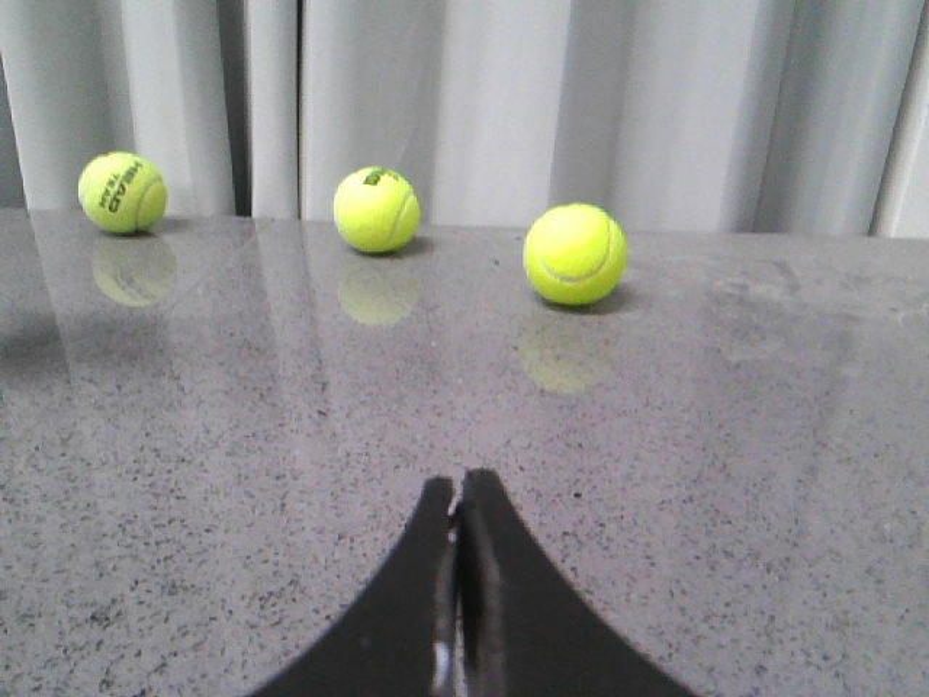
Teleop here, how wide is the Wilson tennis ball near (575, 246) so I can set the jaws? About 6.5 centimeters across.
